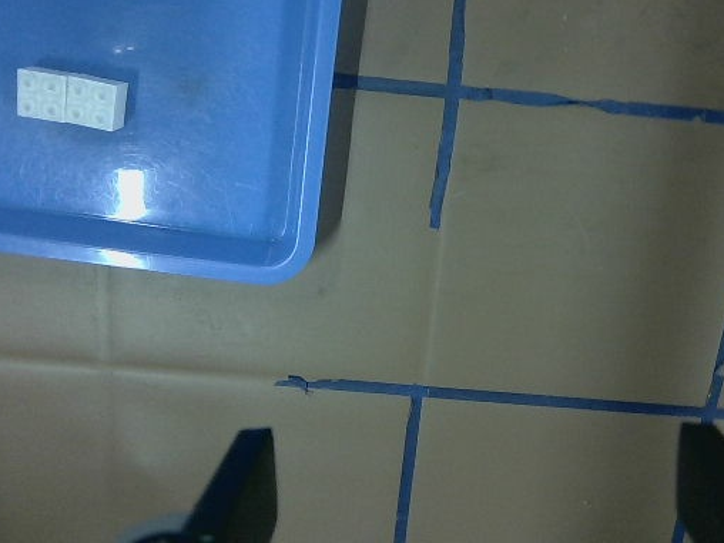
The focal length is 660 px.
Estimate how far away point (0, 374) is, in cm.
51.8
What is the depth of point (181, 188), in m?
0.481
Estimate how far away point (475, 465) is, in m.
0.546
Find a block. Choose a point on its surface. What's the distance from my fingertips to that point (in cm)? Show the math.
Where the fingertips would meet: pixel (473, 444), depth ≈ 16.0 cm
Block: pixel (96, 100), depth ≈ 44.3 cm
Forward = object depth − fingertip depth = 44.3 − 16.0 = 28.3 cm
Right of the fingertips ≈ -23.5 cm
Down from the fingertips ≈ -12.5 cm
Straight-line distance = √(forward² + right² + down²) = √(28.3² + (-23.5)² + (-12.5)²) = 38.9 cm
